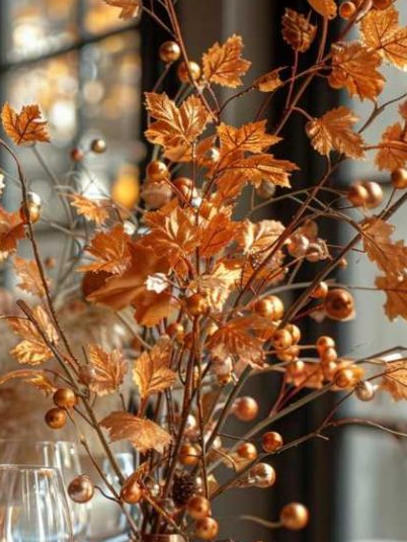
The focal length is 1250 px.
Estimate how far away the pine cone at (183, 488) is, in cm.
90.8
